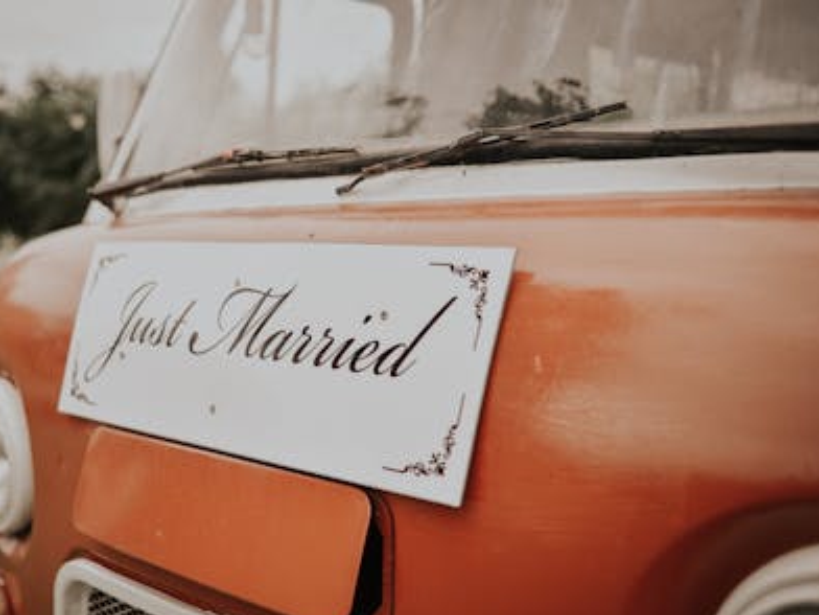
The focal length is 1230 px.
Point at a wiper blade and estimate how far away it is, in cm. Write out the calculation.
Location: (475, 143)
Edge pixels: (335, 189), (625, 103)
Span in the image = sqrt((625 - 335)^2 + (189 - 103)^2) = 302 px
Physical span ≈ 36.8 cm
Distance = focal length * physical span / span in the image = 1230 * 36.8 / 302 = 149.9 cm
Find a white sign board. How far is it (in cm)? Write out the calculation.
Location: (297, 354)
Edge pixels: (76, 333), (485, 371)
Span in the image = sqrt((485 - 76)^2 + (371 - 333)^2) = 411 px
Physical span ≈ 48.1 cm
Distance = focal length * physical span / span in the image = 1230 * 48.1 / 411 = 143.9 cm
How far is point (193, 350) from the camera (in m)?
1.542
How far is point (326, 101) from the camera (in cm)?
184.3
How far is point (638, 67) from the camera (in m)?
1.510
